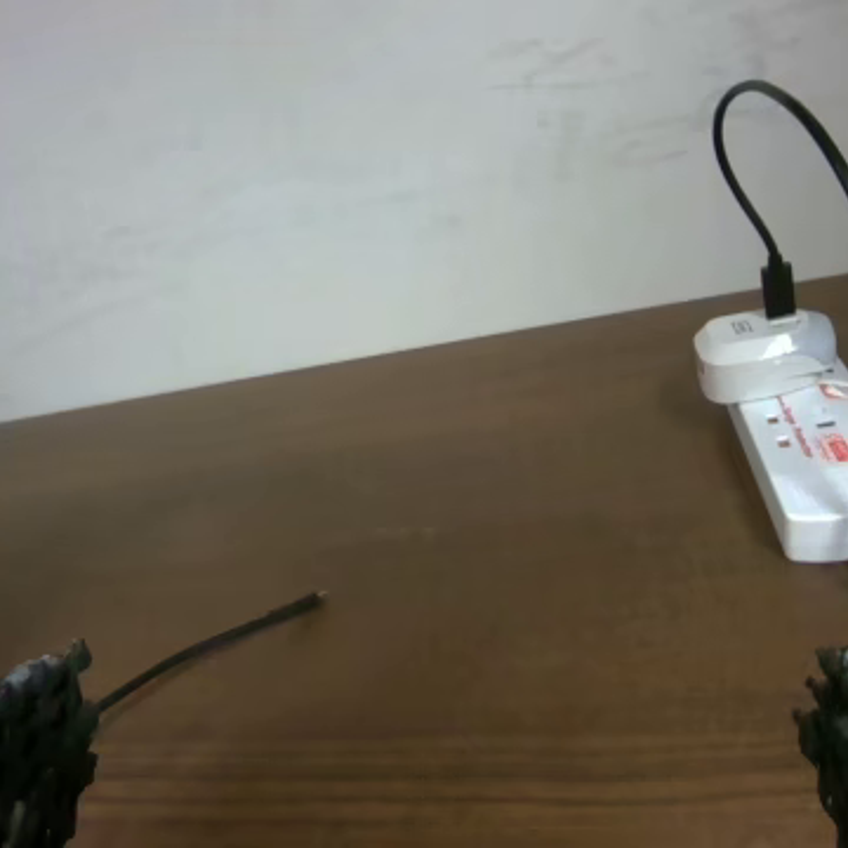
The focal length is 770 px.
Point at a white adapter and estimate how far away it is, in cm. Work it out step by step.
Location: (762, 356)
Endpoints: (697, 365), (834, 342)
Size in the image = √((834 − 697)² + (365 − 342)²) = 139 px
Real size ≈ 7.1 cm
Distance = focal length × real size / size in the image = 770 × 7.1 / 139 = 39.3 cm
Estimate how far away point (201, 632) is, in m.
0.389
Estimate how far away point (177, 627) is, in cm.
39.7
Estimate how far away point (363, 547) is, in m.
0.422
